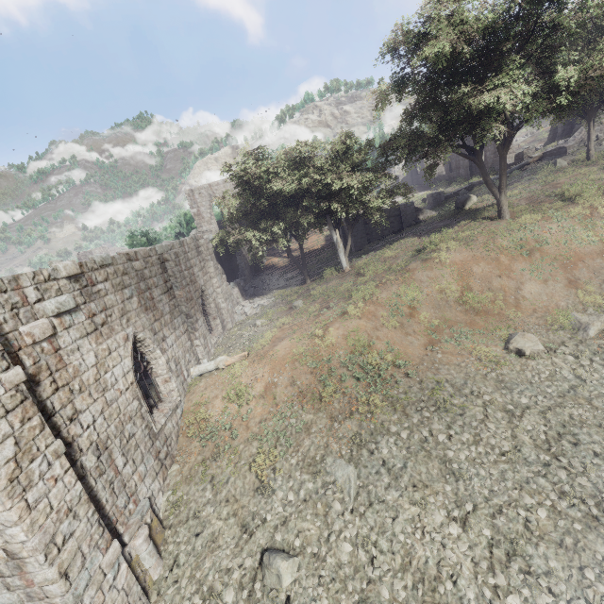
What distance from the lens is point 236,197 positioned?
63.7 feet

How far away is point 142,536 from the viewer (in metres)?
7.91

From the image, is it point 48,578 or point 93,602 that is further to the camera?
point 93,602

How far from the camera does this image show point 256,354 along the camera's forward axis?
13.6 meters

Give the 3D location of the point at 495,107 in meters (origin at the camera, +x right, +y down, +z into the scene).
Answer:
(9.10, -9.14, 14.16)

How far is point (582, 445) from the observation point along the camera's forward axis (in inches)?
328

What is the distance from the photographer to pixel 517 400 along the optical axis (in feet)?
32.4

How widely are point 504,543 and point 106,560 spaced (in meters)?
9.06

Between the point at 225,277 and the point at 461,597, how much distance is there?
804 inches

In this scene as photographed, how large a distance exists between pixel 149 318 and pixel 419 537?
35.8 feet

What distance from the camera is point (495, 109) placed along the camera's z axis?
15359 millimetres

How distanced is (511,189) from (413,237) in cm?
929

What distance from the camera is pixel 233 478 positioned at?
9.70 meters

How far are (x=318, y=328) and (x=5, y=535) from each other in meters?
10.6

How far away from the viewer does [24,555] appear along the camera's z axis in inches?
221

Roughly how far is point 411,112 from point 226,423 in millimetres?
20827

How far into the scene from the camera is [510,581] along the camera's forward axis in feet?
20.8

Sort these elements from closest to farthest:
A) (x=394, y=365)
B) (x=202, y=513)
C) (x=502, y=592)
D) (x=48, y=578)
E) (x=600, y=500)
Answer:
(x=48, y=578), (x=502, y=592), (x=600, y=500), (x=202, y=513), (x=394, y=365)

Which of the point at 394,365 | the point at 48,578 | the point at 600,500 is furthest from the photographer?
the point at 394,365

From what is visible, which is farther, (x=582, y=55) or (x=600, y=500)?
(x=582, y=55)

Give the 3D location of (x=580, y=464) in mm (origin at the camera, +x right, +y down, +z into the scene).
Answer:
(7283, 4251, 7887)

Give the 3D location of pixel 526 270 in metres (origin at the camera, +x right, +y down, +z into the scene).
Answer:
(10.60, -1.50, 14.28)
